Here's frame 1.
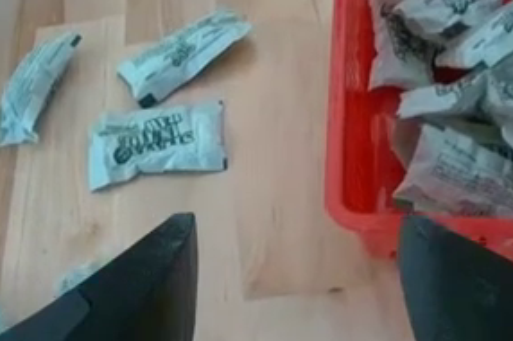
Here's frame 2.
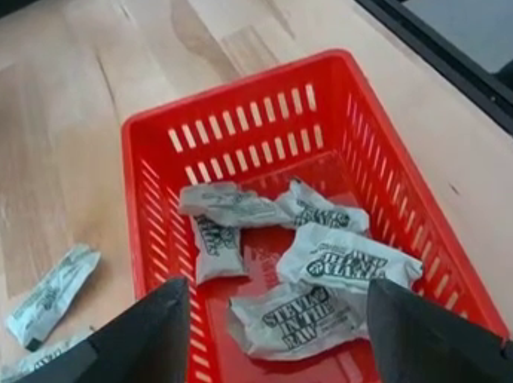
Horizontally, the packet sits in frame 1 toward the left.
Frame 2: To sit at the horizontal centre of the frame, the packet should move left.
